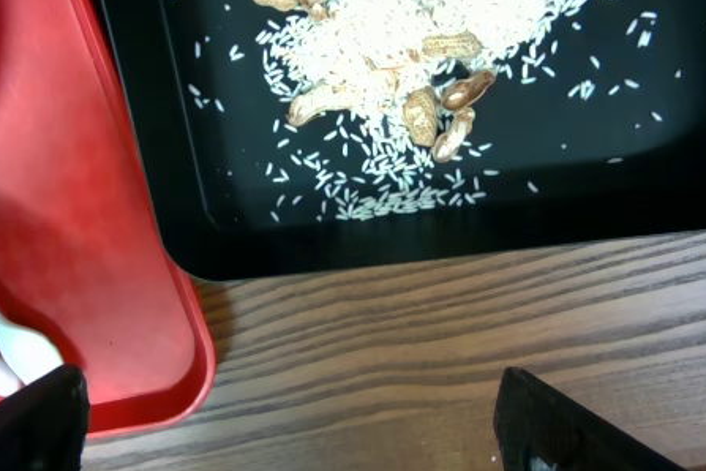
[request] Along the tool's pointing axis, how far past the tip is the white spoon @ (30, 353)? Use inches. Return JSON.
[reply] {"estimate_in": 6.2}
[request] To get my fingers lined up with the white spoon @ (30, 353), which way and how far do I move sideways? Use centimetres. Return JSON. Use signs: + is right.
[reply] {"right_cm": -15.0}
